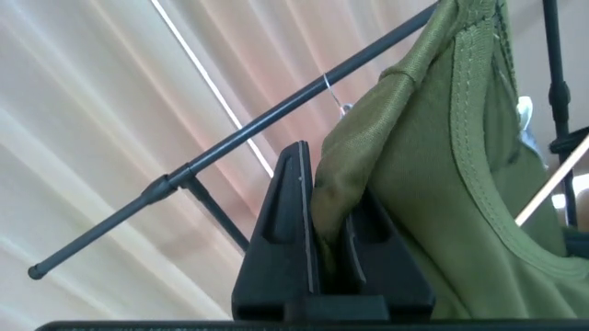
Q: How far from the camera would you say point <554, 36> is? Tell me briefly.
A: The depth is 20.1 inches.
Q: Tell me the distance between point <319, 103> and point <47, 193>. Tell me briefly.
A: That's roughly 25.3 inches.
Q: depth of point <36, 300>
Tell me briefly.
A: About 29.5 inches from the camera.
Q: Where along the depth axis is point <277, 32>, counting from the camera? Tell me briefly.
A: Roughly 24.9 inches from the viewpoint.
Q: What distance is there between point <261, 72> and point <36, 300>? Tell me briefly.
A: Best guess: 32.1 inches.
